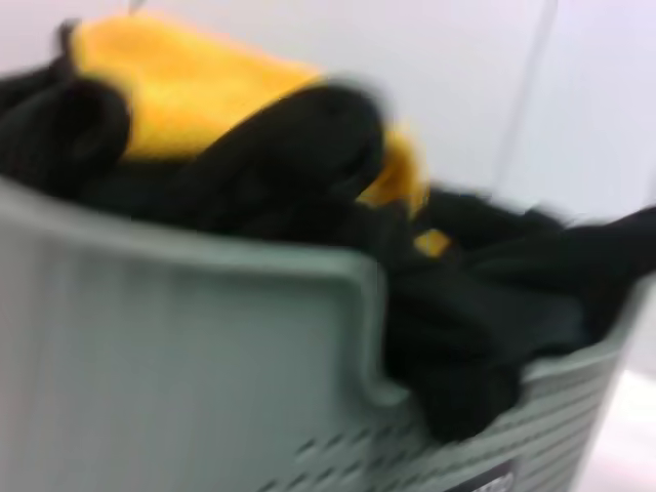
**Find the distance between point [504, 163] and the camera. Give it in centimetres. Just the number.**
62.1

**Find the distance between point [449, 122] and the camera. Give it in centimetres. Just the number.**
57.1

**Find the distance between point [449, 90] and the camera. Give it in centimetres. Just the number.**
55.9

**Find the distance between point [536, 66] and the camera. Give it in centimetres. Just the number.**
60.2

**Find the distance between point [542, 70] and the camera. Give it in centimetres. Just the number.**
60.7

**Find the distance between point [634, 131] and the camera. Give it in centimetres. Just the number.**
64.2

